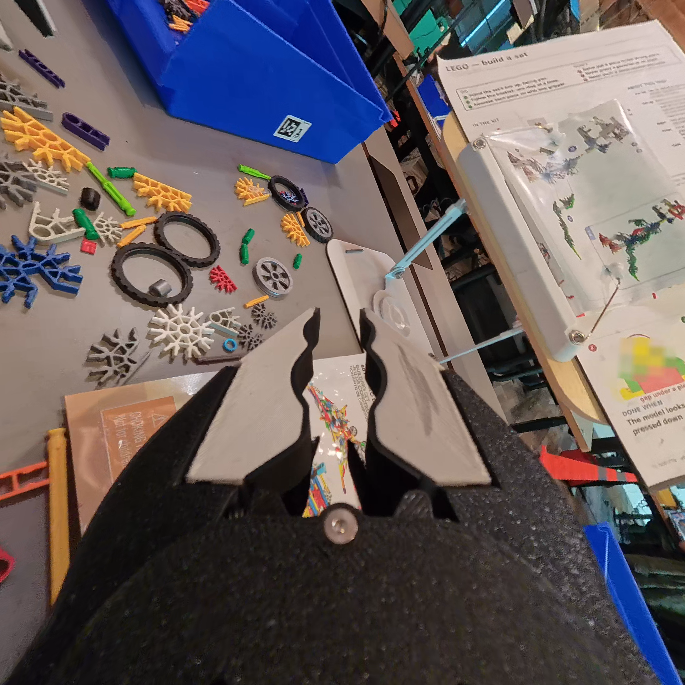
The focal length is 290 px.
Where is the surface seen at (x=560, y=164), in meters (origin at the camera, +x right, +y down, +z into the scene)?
(0.210, -0.172, 0.277)

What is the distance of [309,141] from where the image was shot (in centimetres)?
37.1

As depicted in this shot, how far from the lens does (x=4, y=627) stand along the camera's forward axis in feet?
0.344

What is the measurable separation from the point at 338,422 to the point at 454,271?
289.9 centimetres

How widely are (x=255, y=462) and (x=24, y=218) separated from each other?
198mm

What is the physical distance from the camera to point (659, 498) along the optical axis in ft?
9.261

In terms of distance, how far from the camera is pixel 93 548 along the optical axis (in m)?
0.052

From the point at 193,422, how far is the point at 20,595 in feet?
0.388

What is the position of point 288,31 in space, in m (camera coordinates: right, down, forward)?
(-0.079, -0.456, 0.421)

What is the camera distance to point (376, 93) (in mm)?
396

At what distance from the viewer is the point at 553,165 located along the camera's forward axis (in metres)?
0.275

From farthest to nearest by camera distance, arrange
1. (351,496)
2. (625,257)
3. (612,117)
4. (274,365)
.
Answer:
(612,117) → (625,257) → (351,496) → (274,365)

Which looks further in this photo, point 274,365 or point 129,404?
point 129,404

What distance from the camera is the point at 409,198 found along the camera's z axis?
674mm

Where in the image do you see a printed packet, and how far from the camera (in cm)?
[333, 407], 25.0 cm

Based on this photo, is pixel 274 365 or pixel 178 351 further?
pixel 178 351

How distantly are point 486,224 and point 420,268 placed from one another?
0.290m

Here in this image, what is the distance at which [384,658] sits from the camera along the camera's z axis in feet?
0.125
